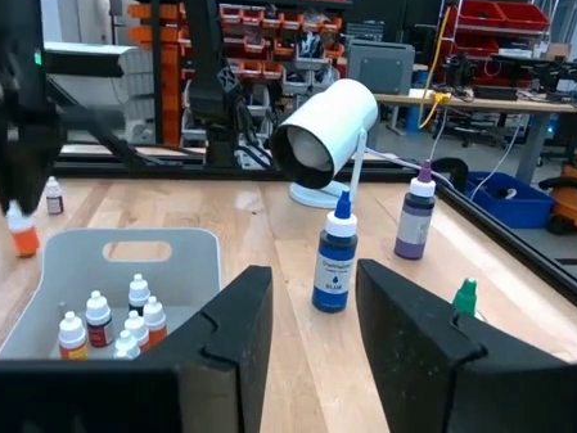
In the frame, the white lamp at <316, 139> relative to the orange bottle at <22, 228> is on the right.
For the white lamp at <316, 139> versus the orange bottle at <22, 228> in the camera frame, the vertical direction is up.
